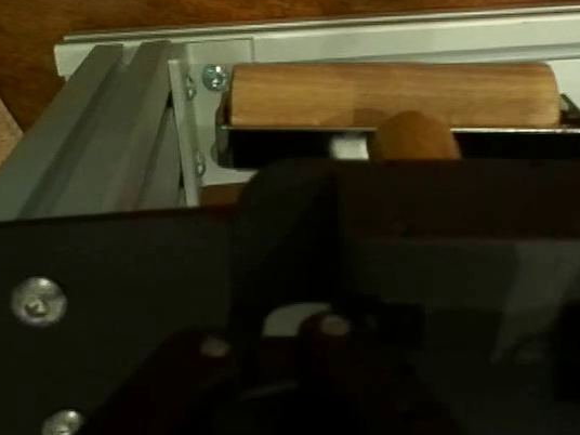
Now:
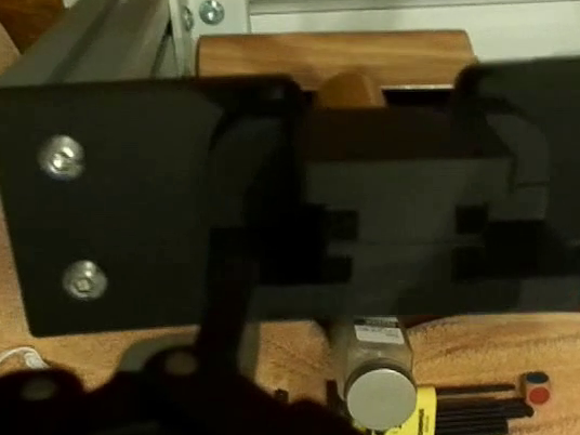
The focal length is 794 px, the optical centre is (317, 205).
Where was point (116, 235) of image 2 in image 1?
[104, 382]
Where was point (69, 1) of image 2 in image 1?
[64, 71]
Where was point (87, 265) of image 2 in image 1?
[69, 415]
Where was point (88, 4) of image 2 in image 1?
[84, 76]
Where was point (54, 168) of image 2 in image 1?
[29, 313]
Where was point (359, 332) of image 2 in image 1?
hidden
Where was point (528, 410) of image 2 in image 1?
out of view
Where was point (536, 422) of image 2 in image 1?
out of view
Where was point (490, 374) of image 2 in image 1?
out of view
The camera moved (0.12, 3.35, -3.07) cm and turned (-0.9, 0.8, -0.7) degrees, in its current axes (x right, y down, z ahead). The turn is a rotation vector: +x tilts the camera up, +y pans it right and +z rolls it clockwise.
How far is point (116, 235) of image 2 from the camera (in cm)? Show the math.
Same point in image 1: (104, 382)
Lens distortion: small
Without the rotation = (104, 382) rotated by (0.9, -0.8, 0.7) degrees = (91, 367)
Shift in y = 367 - 235 = 132 px
Pixels from centre = 367 - 205 = 162 px
Depth = (focal length * move down - pixels from centre * move ahead) / shift = (794 * 3.35 - 162 * (-3.07)) / 132 = (2659.9 - (-497.34)) / 132 = 3157.24 / 132 = 23.9 cm
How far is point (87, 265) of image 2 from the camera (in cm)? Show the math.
Same point in image 1: (69, 415)
Lens distortion: small
Without the rotation = (69, 415) rotated by (0.9, -0.8, 0.7) degrees = (55, 400)
Shift in y = 400 - 265 = 135 px
Pixels from centre = 400 - 205 = 195 px
Depth = (focal length * move down - pixels from centre * move ahead) / shift = (794 * 3.35 - 195 * (-3.07)) / 135 = (2659.9 - (-598.65)) / 135 = 3258.55 / 135 = 24.1 cm
